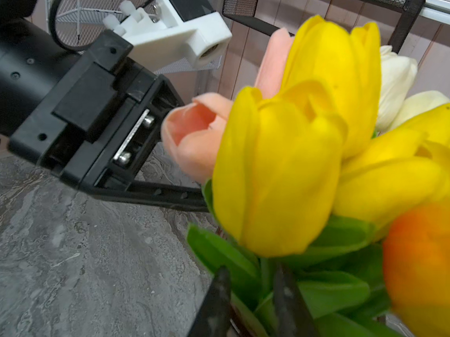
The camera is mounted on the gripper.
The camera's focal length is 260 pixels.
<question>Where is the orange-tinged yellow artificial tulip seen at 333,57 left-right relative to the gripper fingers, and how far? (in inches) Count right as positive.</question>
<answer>0.9</answer>
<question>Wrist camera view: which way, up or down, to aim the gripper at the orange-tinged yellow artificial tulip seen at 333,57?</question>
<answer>up</answer>
